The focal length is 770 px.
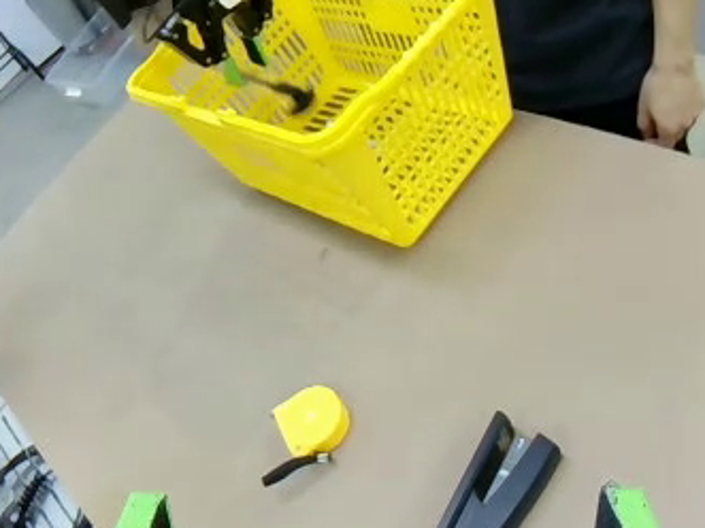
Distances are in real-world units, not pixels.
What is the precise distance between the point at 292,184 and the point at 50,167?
110.29 inches

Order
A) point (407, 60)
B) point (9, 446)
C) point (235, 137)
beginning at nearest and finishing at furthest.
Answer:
point (407, 60) → point (235, 137) → point (9, 446)

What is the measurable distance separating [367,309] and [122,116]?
2.207ft

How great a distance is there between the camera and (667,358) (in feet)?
1.81

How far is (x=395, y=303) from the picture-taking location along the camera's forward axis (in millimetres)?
707

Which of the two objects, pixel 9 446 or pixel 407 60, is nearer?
pixel 407 60

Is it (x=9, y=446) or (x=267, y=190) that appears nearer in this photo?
(x=267, y=190)

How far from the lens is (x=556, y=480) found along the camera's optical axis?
536mm

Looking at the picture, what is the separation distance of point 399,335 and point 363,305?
0.06 metres

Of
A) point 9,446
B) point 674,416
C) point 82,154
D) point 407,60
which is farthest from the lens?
point 82,154

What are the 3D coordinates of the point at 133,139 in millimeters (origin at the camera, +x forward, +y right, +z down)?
(1130, -332, -188)

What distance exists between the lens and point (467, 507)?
521 millimetres

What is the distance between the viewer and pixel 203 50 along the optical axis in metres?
0.71

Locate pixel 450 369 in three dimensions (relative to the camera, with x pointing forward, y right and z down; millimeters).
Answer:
(637, 81, 88)

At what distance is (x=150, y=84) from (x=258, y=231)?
0.20 meters

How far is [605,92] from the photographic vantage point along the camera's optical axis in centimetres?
90.4

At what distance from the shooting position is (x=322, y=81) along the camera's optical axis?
947mm

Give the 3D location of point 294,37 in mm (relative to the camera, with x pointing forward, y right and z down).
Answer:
(909, -71, -274)

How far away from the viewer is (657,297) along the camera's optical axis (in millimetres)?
587

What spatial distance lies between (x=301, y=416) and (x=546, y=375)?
20.7cm

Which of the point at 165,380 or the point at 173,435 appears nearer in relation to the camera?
the point at 173,435

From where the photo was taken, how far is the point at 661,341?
0.56m

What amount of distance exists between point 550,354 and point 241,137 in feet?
1.11
